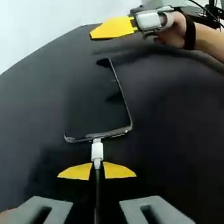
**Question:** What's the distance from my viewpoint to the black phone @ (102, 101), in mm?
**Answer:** It's roughly 185 mm from the lens.

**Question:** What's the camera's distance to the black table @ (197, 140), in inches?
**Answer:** Estimated at 5 in.

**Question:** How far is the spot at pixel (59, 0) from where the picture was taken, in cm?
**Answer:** The depth is 38 cm.

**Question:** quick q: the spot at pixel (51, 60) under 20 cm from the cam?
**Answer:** no

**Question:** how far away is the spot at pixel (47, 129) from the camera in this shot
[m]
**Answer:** Looks like 0.16 m.

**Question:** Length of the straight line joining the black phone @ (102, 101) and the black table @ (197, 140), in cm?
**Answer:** Close to 13 cm.

